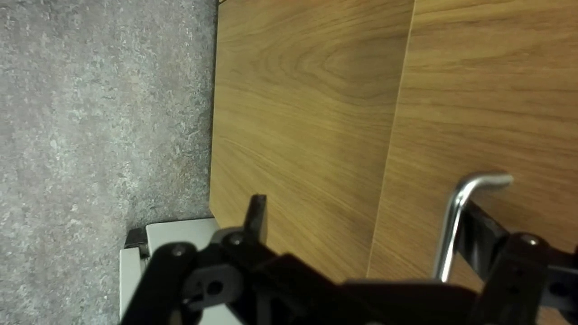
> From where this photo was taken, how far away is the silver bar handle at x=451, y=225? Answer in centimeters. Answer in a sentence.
It's 15.2 cm away.
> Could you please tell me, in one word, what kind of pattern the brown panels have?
Woodgrain
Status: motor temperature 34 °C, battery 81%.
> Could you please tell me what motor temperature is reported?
The reported motor temperature is 34 °C.
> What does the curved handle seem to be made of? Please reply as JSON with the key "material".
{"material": "metal"}
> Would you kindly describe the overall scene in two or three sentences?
The view looks closely at brown wood-look panels, with a shiny curved metal handle on the right one. Black gripper parts reach in along the bottom edge, near the handle. On the left is a mottled grey surface, with a white object at the lower left.
